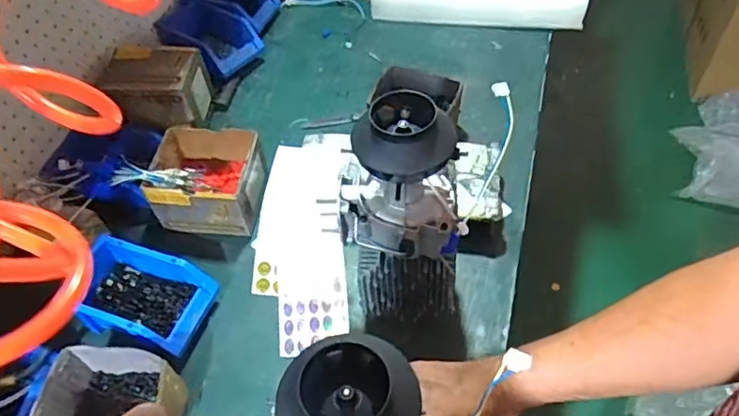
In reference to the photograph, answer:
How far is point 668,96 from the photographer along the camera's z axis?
206.1 cm

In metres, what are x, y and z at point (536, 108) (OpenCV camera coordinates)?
(0.306, -0.182, 1.065)

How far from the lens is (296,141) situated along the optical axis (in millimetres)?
1042

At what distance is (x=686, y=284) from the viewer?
41.1 cm

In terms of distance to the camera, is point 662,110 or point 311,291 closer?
point 311,291

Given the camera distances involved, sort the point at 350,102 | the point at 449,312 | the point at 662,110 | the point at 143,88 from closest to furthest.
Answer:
the point at 449,312 → the point at 143,88 → the point at 350,102 → the point at 662,110

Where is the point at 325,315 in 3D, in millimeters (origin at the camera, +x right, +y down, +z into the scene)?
(-61, 149, 807)

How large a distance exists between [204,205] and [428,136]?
1.404 feet

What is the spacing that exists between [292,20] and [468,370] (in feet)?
3.031

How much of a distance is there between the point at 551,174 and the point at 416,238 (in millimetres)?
1415

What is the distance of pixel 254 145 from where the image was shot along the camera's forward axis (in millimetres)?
898

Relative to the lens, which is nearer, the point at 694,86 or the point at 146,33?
the point at 146,33

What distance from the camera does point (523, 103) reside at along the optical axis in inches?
42.06

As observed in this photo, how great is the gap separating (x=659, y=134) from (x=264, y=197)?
1.579 meters

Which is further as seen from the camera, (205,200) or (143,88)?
(143,88)

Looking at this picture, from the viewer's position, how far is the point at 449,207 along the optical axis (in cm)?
65.2

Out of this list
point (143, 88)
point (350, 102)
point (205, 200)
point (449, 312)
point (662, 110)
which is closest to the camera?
point (449, 312)

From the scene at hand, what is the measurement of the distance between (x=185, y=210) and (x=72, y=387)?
0.925 feet

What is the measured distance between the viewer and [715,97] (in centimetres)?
203.2

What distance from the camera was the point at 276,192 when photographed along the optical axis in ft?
2.979

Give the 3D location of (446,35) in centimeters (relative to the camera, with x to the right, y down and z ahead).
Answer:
(15.6, -35.1, 118.2)

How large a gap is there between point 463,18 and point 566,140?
102.7 cm

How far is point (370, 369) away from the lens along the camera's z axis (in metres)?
0.436
